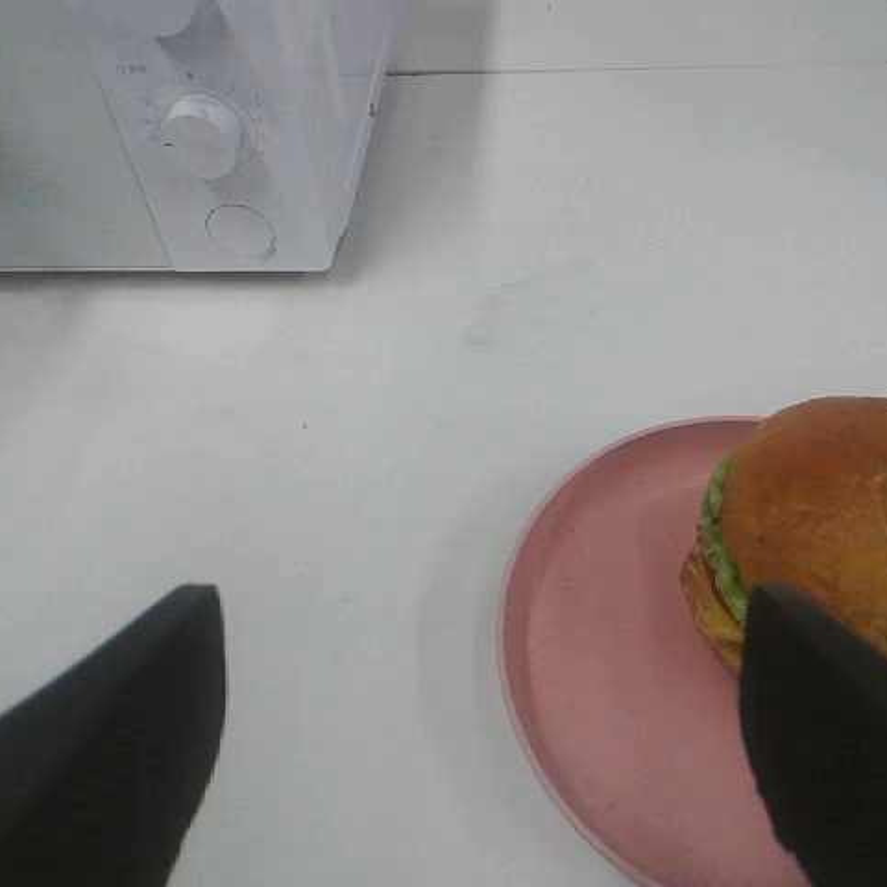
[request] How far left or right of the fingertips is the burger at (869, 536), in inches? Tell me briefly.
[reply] Something like 4.8 in right.
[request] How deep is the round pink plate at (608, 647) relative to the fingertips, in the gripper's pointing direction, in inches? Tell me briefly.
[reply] The round pink plate at (608, 647): 8.4 in.
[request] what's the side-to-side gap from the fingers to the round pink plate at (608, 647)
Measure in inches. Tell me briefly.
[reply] Approximately 2.1 in right.
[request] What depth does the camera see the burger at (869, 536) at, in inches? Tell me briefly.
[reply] About 11.5 in from the camera.
